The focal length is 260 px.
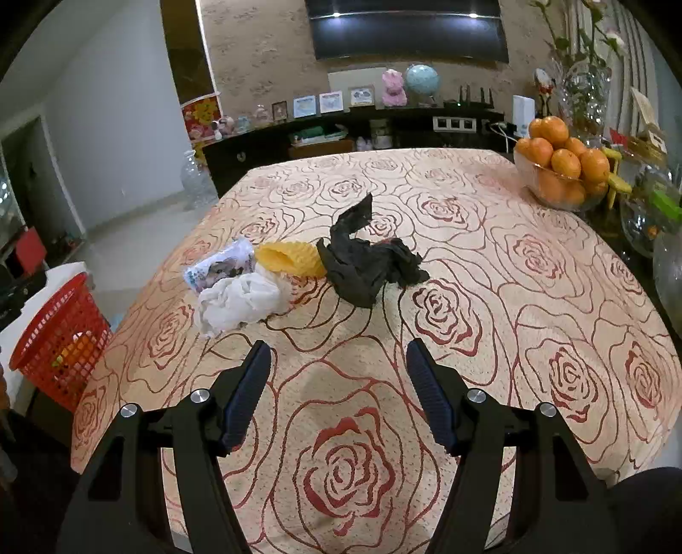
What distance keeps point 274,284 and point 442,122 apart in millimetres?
1305

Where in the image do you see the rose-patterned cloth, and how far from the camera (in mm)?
[469,298], 204 mm

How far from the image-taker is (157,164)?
5.708 ft

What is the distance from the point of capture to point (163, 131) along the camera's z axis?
1.535m

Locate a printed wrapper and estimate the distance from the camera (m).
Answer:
(220,264), 0.217 m

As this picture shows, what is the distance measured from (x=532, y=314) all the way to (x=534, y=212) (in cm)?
21.1

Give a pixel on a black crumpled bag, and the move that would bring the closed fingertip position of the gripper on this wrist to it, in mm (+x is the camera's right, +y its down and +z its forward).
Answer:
(367, 264), offset (20, -48, 61)

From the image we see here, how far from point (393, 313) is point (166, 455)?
21.2 centimetres

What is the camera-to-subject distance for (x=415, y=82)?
1039 mm

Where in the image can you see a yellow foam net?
(292, 258)

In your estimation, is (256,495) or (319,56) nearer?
(256,495)

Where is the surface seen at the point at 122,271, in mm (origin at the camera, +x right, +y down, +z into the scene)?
(-1362, -58, 1250)

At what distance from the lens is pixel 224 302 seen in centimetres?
20.0

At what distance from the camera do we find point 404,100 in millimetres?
1087

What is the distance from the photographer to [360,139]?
4.416 feet

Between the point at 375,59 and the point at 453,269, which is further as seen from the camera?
the point at 375,59

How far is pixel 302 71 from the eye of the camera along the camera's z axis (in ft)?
4.222

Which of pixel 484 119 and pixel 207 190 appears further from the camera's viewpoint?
pixel 207 190

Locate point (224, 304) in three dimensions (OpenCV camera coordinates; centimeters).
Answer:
(-9.2, 1.9, 20.0)

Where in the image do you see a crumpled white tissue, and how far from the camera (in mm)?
(239,300), 190 mm

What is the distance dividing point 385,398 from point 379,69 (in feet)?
5.794

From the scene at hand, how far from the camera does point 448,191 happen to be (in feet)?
1.204
